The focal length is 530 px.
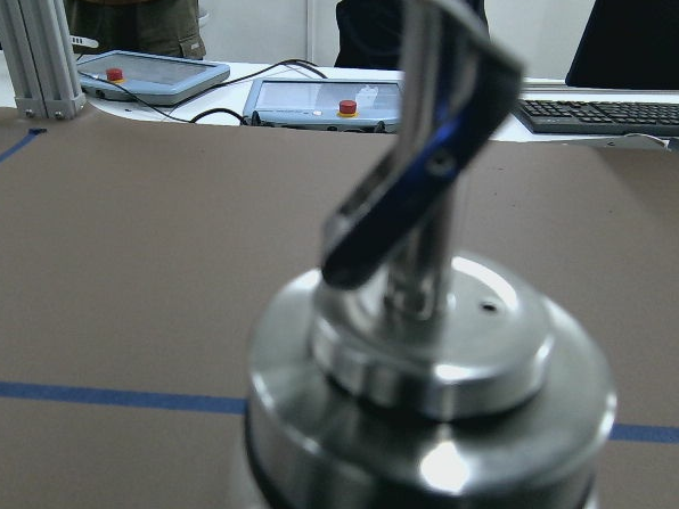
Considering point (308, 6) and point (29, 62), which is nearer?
point (29, 62)

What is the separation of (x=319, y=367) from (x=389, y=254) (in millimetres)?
41

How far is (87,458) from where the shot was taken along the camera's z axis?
9.54 inches

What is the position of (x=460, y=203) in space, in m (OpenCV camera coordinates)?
(0.108, -0.046, 0.471)

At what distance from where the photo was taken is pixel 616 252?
414 mm

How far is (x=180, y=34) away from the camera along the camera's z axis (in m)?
1.586

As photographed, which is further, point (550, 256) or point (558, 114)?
point (558, 114)

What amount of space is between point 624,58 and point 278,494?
702 mm

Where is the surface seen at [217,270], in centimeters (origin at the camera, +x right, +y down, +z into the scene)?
(-8.6, 1.1, 36.9)

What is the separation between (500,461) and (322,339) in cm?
5.5

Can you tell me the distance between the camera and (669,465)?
0.835ft

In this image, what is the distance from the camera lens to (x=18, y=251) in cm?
37.8

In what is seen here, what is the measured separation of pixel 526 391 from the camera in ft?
0.462

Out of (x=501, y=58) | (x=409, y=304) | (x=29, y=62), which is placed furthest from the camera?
(x=29, y=62)

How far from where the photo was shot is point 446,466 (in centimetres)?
13.0

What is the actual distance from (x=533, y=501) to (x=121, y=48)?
171.5cm

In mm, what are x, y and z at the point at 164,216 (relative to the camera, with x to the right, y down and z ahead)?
(-142, -31, 427)

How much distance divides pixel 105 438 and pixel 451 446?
7.39 inches

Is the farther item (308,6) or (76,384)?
(308,6)

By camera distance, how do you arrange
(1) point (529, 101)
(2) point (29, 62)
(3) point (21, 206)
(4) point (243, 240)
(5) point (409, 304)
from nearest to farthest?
(5) point (409, 304)
(4) point (243, 240)
(3) point (21, 206)
(2) point (29, 62)
(1) point (529, 101)

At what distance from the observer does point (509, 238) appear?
1.394 feet

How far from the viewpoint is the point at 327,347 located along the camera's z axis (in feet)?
0.478

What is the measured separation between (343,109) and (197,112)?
0.883 feet
